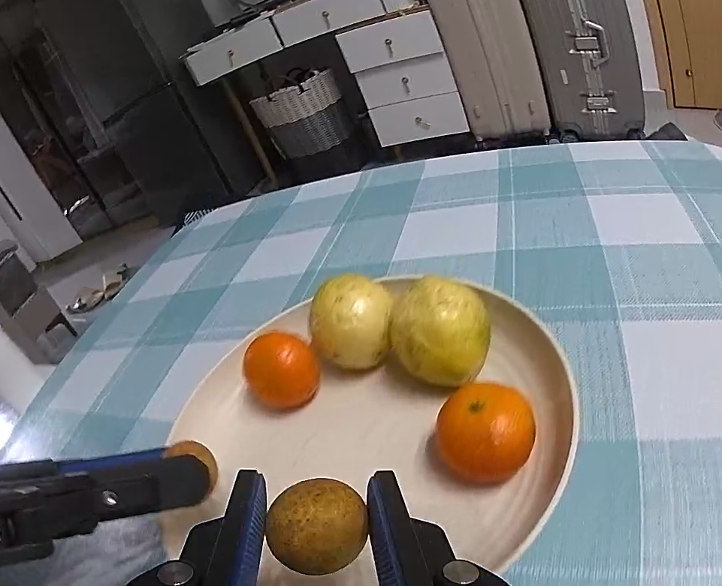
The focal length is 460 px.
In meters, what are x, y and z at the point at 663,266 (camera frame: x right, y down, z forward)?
(0.187, -0.025, 0.241)

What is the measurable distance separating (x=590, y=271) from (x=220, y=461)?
0.24 metres

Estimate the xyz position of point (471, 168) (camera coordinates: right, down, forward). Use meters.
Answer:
(0.108, -0.123, 0.431)

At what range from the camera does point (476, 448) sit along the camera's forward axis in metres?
0.16

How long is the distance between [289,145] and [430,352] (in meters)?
1.72

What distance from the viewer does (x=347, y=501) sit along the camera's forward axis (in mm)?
108

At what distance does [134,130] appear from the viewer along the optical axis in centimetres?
186.1

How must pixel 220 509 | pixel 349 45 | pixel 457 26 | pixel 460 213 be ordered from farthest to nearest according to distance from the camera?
1. pixel 349 45
2. pixel 457 26
3. pixel 460 213
4. pixel 220 509

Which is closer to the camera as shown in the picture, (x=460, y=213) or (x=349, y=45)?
(x=460, y=213)

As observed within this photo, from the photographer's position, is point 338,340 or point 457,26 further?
point 457,26

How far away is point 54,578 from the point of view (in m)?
0.19

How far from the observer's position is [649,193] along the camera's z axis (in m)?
0.31

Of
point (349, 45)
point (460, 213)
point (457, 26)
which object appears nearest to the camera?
point (460, 213)

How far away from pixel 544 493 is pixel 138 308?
1.386 feet

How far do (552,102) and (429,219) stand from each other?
52.08 inches

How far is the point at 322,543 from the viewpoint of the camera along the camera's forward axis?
0.10m

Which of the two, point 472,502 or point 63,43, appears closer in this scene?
point 472,502

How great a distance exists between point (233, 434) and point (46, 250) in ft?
10.67

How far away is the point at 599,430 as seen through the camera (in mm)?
176

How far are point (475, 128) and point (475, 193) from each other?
4.304ft

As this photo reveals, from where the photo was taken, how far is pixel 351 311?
22.5cm

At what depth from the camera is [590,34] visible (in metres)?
1.16

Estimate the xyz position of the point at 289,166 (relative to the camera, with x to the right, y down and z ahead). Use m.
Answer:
(-0.287, -0.541, 1.883)
